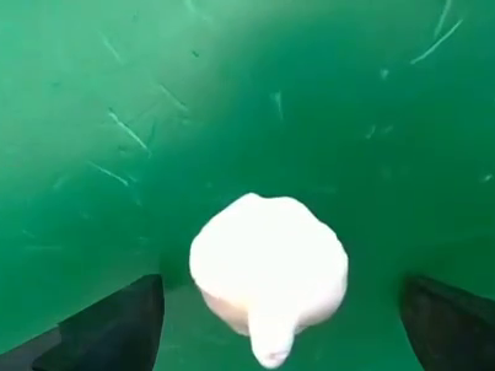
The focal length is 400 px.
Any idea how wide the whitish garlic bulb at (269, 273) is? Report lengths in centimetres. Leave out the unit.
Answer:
3.4
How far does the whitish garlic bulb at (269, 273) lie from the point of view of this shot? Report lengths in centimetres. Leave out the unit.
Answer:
8.5
